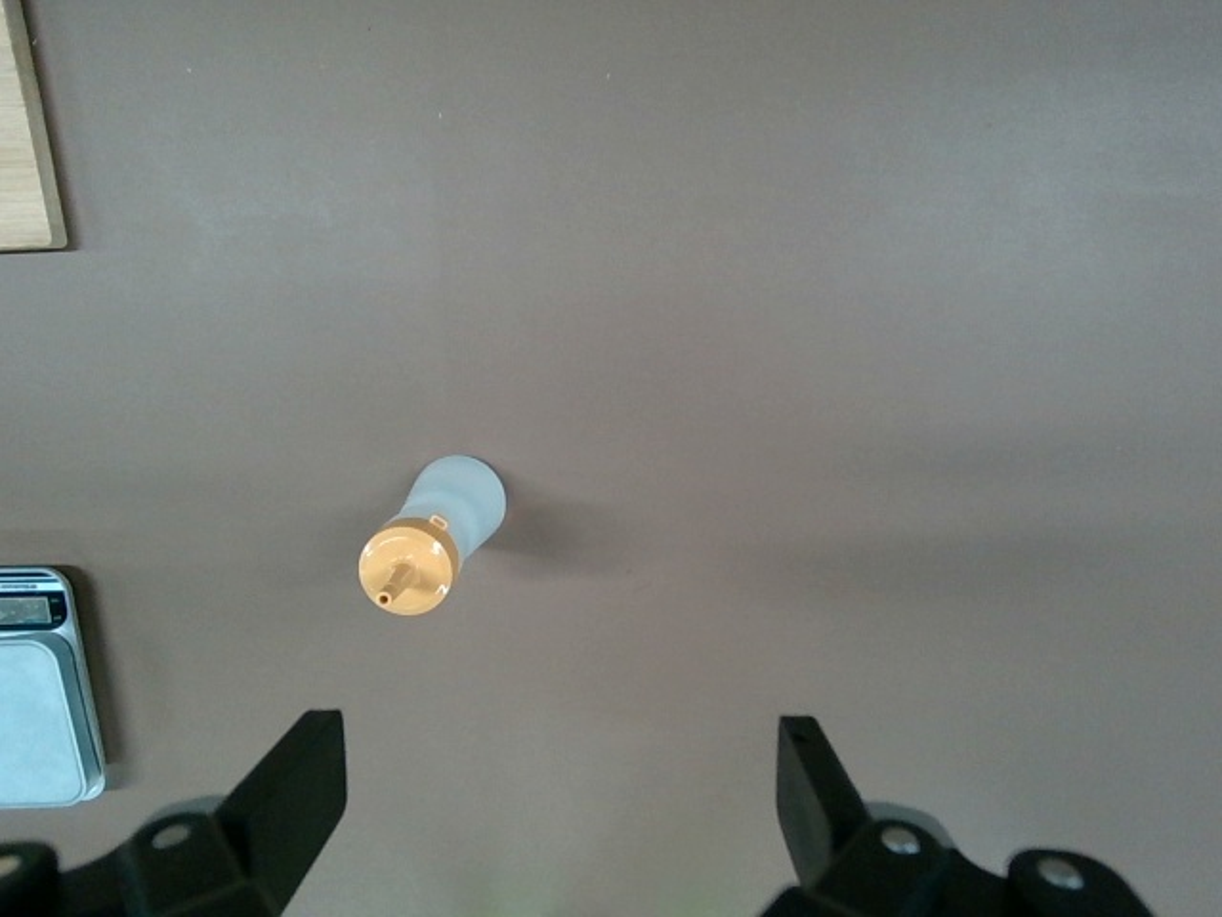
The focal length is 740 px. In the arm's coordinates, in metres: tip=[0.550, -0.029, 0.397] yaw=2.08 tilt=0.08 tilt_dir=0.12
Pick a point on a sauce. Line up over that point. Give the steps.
Sauce: pixel (430, 535)
Going straight down, the gripper lands at: (611, 440)
Offset right in the image ≈ -0.098 m
Offset up in the image ≈ -0.029 m
Image right, in the arm's axes = (cos(yaw), sin(yaw)) = (cos(2.08), sin(2.08)) = (-0.487, 0.873)
Image up, in the arm's axes = (-sin(yaw), cos(yaw)) = (-0.873, -0.487)
Move = offset right * image right + offset up * image up = -0.098 * (-0.487, 0.873) + (-0.029) * (-0.873, -0.487) = (0.073, -0.071) m
New position = tip + move = (0.550, -0.029) + (0.073, -0.071) = (0.623, -0.100) m
Length of the move = sqrt(0.073^2 + (-0.071)^2) = 0.102 m
Lined up before moving (within 0.02 m)? 0.102 >= 0.02, so no
